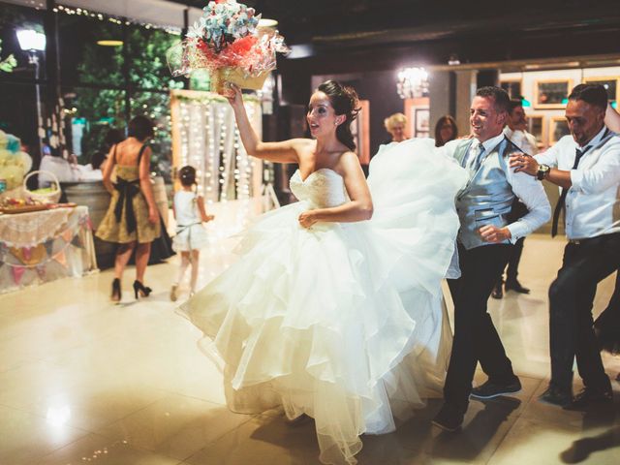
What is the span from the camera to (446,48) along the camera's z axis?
30.2 feet

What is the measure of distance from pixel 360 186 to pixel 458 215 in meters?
0.57

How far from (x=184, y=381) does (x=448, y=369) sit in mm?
1630

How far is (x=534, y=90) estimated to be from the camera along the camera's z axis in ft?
36.4

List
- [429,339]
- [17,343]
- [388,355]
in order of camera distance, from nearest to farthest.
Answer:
[388,355] < [429,339] < [17,343]

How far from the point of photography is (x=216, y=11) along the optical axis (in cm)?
313

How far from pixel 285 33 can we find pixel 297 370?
336 inches

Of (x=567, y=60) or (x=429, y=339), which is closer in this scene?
(x=429, y=339)

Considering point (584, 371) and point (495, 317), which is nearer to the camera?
point (584, 371)

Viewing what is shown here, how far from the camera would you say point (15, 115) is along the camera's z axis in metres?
7.99

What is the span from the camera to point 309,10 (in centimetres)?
1010

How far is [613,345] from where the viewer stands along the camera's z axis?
3.71m

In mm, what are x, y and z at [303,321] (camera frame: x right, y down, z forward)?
(-27, 383, 2807)

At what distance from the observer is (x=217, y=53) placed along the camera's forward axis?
315 centimetres

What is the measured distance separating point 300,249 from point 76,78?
6.84 meters

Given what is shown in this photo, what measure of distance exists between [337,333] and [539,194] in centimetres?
124

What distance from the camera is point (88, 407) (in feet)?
11.7

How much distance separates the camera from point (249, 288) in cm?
309

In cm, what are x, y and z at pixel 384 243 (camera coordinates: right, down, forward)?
(36, 5, 315)

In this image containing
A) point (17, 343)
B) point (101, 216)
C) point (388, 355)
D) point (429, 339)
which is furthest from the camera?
point (101, 216)

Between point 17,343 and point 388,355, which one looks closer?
point 388,355

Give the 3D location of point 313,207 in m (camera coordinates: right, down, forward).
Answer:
(0.02, -0.12, 3.21)

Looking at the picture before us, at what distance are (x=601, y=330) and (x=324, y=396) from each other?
1878 mm
